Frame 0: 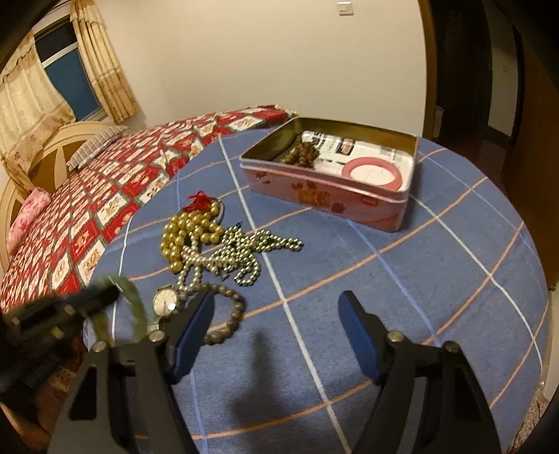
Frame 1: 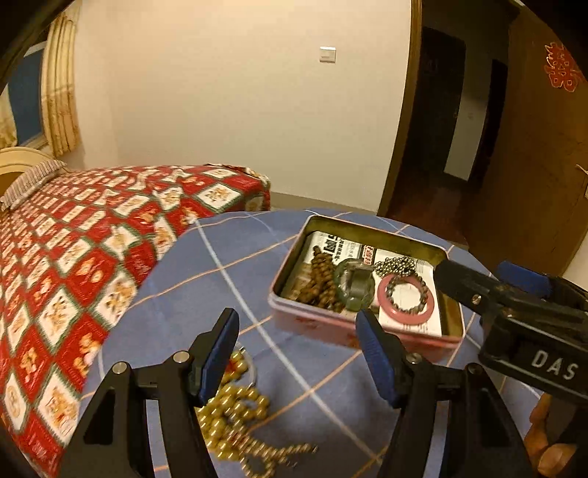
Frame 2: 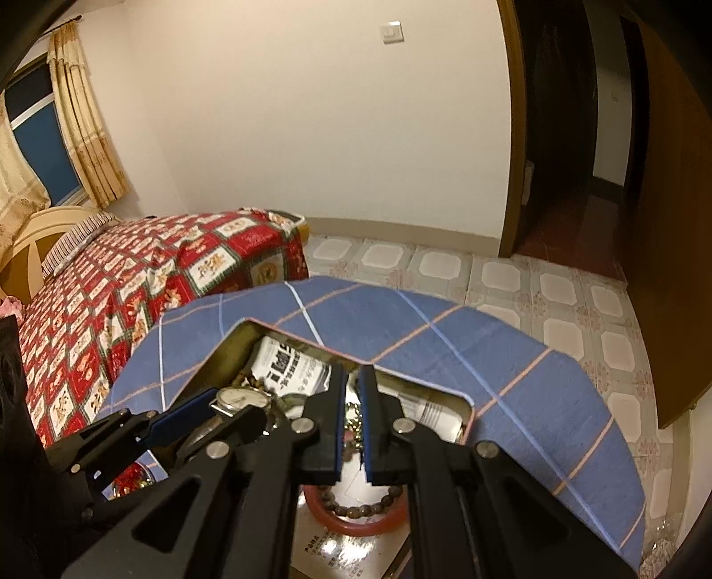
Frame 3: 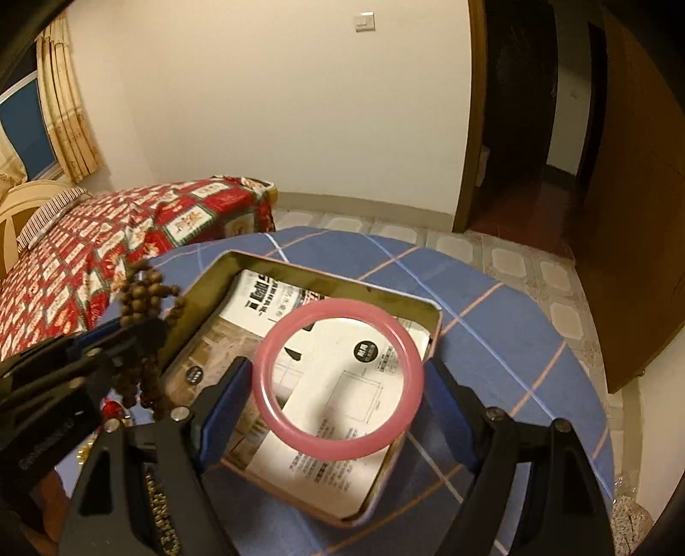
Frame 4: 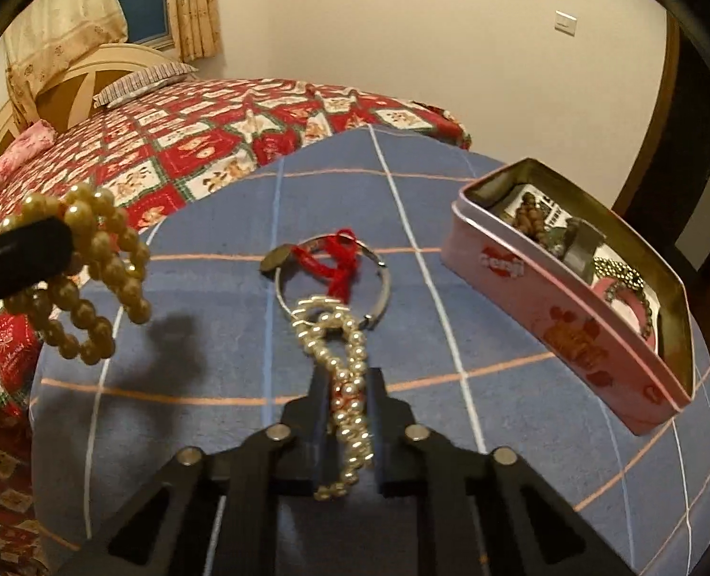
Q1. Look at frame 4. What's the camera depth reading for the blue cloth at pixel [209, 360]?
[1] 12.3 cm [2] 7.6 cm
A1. 1

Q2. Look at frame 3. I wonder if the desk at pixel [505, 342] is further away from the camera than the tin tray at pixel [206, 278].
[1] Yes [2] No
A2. 2

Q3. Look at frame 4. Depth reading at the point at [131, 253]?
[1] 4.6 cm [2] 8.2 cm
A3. 2

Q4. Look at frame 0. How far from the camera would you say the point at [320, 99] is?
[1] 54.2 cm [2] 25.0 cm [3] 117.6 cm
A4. 3

